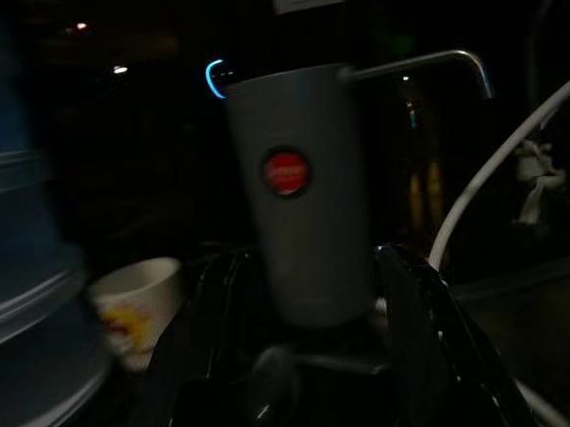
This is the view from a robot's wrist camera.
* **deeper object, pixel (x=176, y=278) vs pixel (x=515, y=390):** pixel (x=176, y=278)
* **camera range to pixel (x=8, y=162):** 0.283 m
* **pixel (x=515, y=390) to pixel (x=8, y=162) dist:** 0.329 m
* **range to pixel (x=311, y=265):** 0.359 m
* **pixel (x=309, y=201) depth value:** 0.339 m
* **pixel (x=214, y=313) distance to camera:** 0.078 m
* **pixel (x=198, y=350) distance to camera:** 0.069 m
